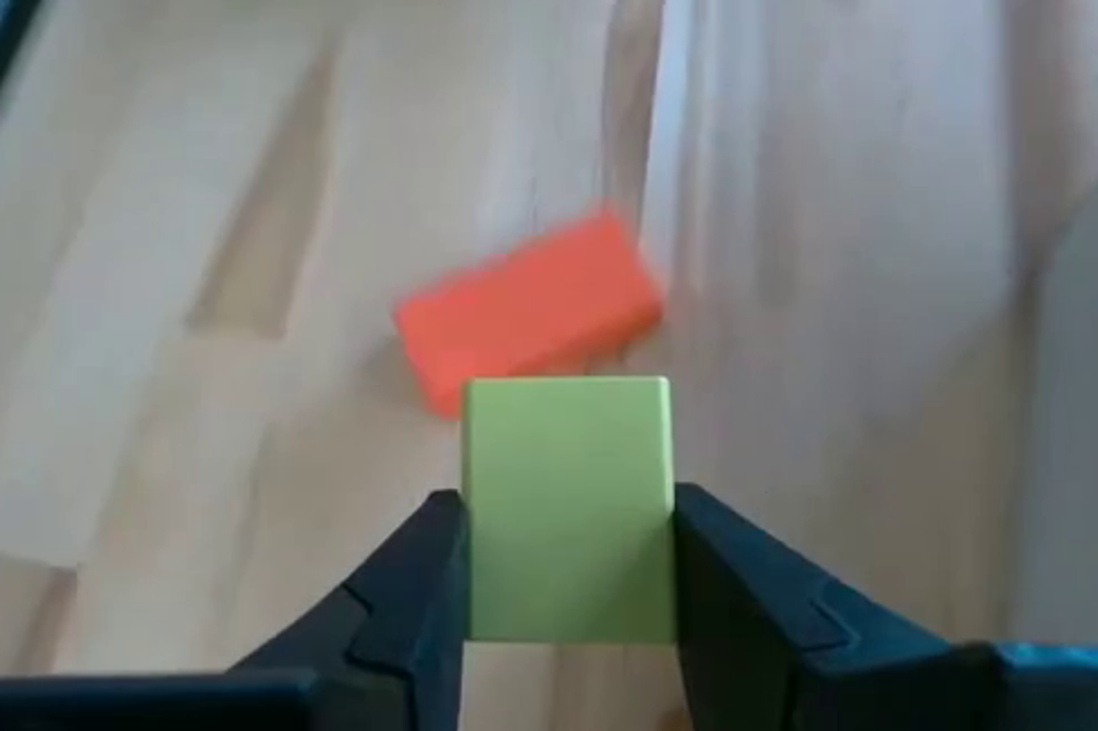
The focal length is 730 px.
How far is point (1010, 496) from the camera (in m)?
0.151
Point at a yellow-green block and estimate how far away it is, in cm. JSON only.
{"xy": [569, 435], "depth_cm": 10.4}
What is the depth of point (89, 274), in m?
0.219
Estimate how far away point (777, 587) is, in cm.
7.3
